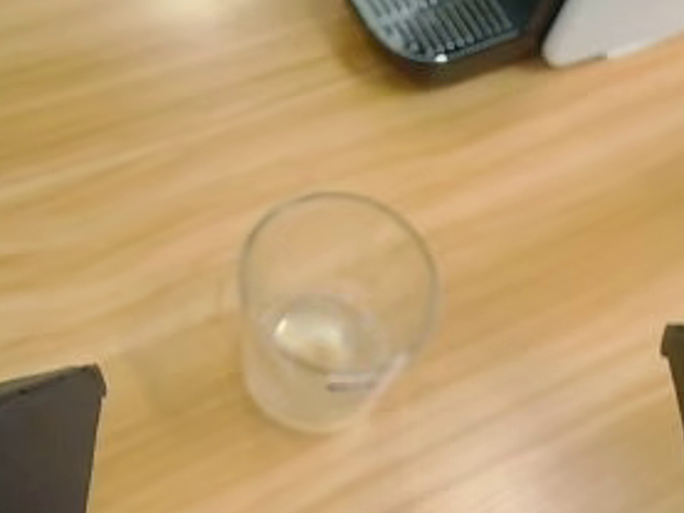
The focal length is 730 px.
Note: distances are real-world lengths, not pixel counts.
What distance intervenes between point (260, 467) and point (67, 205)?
149 millimetres

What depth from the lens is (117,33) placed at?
1.325 ft

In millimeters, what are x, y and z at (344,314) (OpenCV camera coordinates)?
(1, 27, 349)

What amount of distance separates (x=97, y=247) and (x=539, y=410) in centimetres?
21.7

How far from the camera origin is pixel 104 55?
39.6 cm

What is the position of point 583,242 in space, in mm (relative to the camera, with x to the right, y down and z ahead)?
(127, -7, 388)

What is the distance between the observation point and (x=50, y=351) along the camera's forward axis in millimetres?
320

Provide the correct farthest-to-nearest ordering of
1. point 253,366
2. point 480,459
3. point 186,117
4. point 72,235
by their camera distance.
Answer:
1. point 186,117
2. point 72,235
3. point 480,459
4. point 253,366

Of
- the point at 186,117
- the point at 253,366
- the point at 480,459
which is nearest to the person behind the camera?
the point at 253,366

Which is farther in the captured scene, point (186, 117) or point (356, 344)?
point (186, 117)

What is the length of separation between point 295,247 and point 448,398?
9.8cm

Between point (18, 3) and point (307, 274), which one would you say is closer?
point (307, 274)

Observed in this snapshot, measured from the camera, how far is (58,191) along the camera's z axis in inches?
14.05

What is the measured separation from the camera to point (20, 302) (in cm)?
32.8

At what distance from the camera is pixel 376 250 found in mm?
319

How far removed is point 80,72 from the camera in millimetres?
389

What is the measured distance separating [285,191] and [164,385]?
0.377ft

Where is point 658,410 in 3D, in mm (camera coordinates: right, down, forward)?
(156, 74, 348)

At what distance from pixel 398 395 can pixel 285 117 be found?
155 mm

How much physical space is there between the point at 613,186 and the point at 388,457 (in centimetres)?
20.1

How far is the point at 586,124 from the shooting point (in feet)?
1.397

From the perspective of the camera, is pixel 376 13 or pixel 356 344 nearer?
pixel 356 344

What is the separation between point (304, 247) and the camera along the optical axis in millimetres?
336
